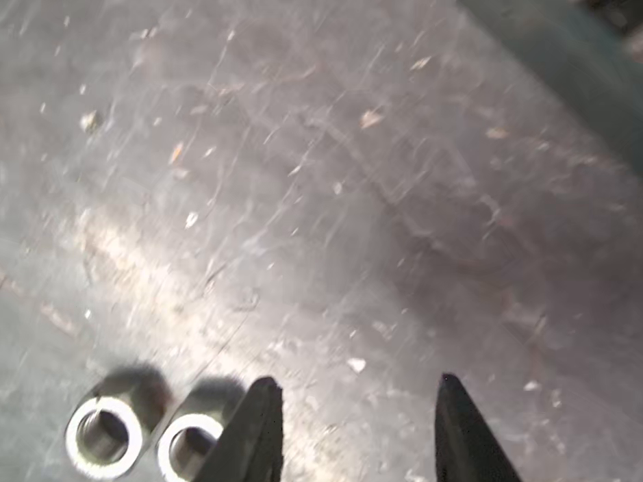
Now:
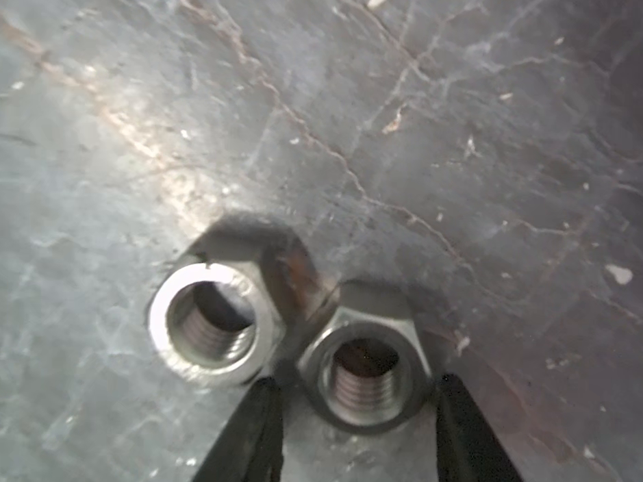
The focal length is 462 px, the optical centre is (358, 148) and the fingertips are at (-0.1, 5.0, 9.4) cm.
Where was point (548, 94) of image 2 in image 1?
[293, 262]
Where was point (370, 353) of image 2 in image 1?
[203, 438]
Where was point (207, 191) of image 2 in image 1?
[103, 347]
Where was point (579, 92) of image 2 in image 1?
[311, 259]
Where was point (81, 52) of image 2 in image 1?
[26, 274]
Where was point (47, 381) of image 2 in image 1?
out of view
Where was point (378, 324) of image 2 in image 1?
[208, 418]
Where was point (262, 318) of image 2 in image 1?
[133, 430]
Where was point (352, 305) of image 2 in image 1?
[188, 408]
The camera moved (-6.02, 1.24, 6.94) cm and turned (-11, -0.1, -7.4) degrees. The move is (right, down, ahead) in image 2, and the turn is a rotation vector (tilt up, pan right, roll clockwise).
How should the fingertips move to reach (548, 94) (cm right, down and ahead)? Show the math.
Same point in image 1: (293, 262)
Lens distortion: small
With the camera's turn undone = (293, 262) rotated by (11, 0.1, 7.4) degrees = (287, 162)
Shift in x = 287 − 548 = -261 px
Pixels from centre = 287 − 358 = -71 px
Depth = (focal length × move right − pixels from centre × move ahead) ÷ shift = (462 × (-6.02) − (-71) × 6.94) ÷ (-261) = (-2781.24 − (-492.74)) ÷ (-261) = -2288.5 ÷ (-261) = 8.8 cm
Right of the camera = (x − centre x) × depth ÷ focal length = (548 − 358) × 8.8 ÷ 462 = 3.6 cm
Down from the camera = (y − centre y) × depth ÷ focal length = (94 − 148) × 8.8 ÷ 462 = -1.0 cm
From the fingertips = (right, down, depth) − fingertips = (3.6, -1.0, 8.8) − (-0.1, 5.0, 9.4) = (3.7, -6.0, -0.6) cm
Would closing now pinch that exact spot? no
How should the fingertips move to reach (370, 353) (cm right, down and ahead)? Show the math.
Same point in image 1: (203, 438)
Lens distortion: small
With the camera's turn undone = (203, 438) rotated by (11, 0.1, 7.4) degrees = (190, 307)
Shift in x = 190 − 370 = -180 px
Pixels from centre = 190 − 358 = -168 px
Depth = (focal length × move right − pixels from centre × move ahead) ÷ shift = (462 × (-6.02) − (-168) × 6.94) ÷ (-180) = (-2781.24 − (-1165.92)) ÷ (-180) = -1615.32 ÷ (-180) = 9.0 cm
Right of the camera ≈ 0.2 cm
Down from the camera ≈ 3.7 cm
From the fingertips = (right, down, depth) − fingertips = (0.2, 3.7, 9.0) − (-0.1, 5.0, 9.4) = (0.3, -1.3, -0.4) cm
Would closing now pinch that exact spot? maybe
